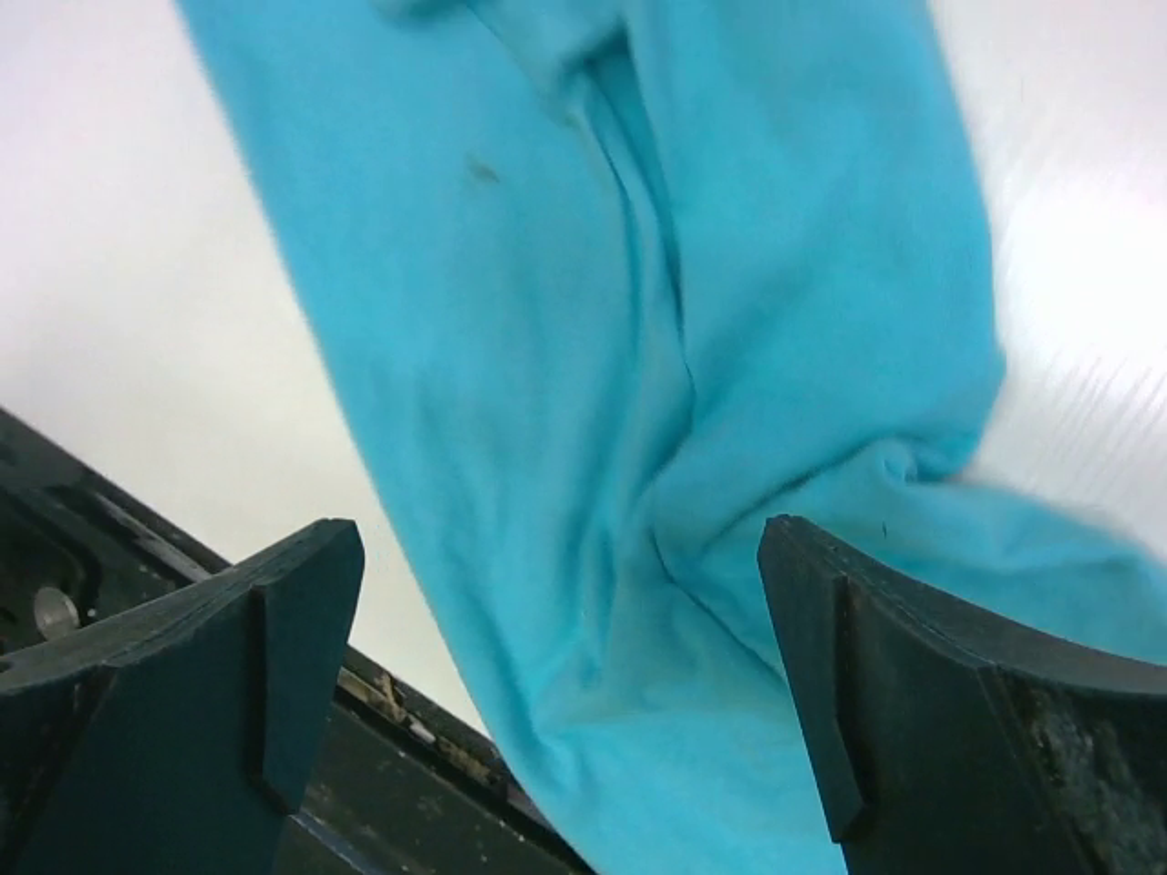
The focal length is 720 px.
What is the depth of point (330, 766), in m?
0.292
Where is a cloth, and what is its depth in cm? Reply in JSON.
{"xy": [639, 263], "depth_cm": 20.5}
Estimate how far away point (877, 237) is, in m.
0.180
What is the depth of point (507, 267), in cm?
21.9
